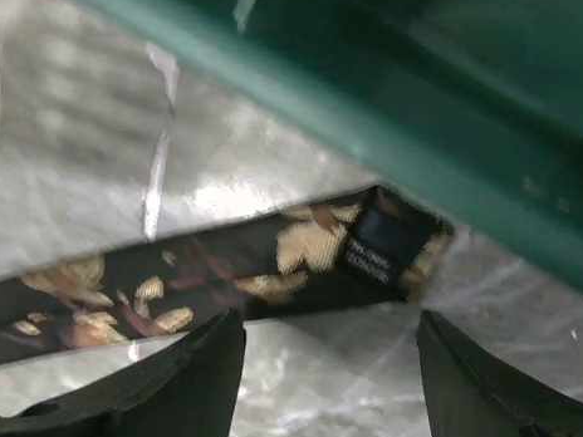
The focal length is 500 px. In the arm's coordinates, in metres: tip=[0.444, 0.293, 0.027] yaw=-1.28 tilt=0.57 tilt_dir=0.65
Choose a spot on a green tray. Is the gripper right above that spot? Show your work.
Green tray: at (554, 104)
Spot straight below the gripper: (335, 314)
Offset right in the picture ≈ 0.057 m
Offset up in the picture ≈ 0.063 m
Picture right, in the arm's axes = (cos(yaw), sin(yaw)) = (cos(-1.28), sin(-1.28)) = (0.287, -0.958)
Picture up, in the arm's axes = (-sin(yaw), cos(yaw)) = (0.958, 0.287)
Move = offset right * picture right + offset up * picture up = 0.057 * (0.287, -0.958) + 0.063 * (0.958, 0.287) = (0.077, -0.037) m
New position = tip + move = (0.444, 0.293) + (0.077, -0.037) = (0.521, 0.256) m
Length of the move = sqrt(0.077^2 + (-0.037)^2) = 0.085 m
Lined up (within 0.02 m)? 0.085 >= 0.02, so no
